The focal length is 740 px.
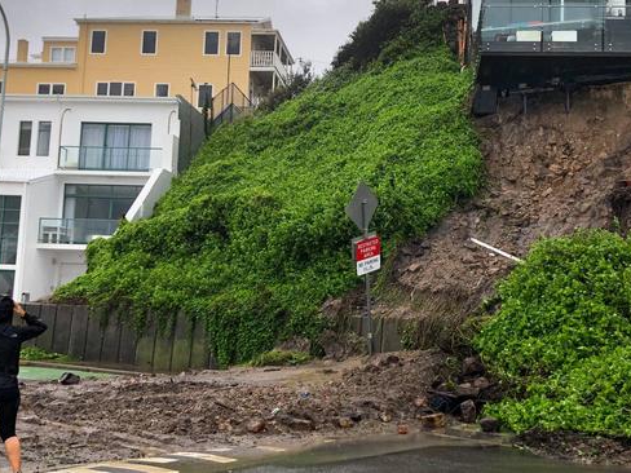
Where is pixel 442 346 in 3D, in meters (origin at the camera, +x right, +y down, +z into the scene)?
(2.09, 1.82, 12.11)

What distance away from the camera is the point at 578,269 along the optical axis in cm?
1149

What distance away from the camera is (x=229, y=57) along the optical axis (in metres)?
43.7

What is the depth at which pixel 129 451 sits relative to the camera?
25.3 ft

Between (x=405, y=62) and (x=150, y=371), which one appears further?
(x=405, y=62)

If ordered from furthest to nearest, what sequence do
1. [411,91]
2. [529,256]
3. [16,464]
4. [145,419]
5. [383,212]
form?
[411,91], [383,212], [529,256], [145,419], [16,464]

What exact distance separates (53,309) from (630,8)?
16474 mm

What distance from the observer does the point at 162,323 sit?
18.2m

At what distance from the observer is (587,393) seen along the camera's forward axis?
29.5 ft

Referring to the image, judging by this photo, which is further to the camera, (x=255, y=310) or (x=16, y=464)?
(x=255, y=310)

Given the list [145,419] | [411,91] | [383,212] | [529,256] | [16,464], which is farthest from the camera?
[411,91]

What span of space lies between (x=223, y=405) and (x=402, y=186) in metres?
9.10

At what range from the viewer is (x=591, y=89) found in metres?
18.5

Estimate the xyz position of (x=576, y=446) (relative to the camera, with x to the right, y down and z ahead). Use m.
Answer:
(2.93, 2.36, 8.23)

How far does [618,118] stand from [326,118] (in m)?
11.7

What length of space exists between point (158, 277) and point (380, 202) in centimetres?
652

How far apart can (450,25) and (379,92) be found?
5.47 meters

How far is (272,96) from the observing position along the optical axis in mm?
34159

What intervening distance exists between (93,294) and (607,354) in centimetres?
1394

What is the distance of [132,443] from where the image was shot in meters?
8.08

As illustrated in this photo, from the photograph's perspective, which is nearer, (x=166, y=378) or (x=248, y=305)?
(x=166, y=378)

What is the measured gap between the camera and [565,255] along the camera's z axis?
11952 mm

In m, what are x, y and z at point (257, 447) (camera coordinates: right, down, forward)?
(-0.62, 2.29, 8.04)
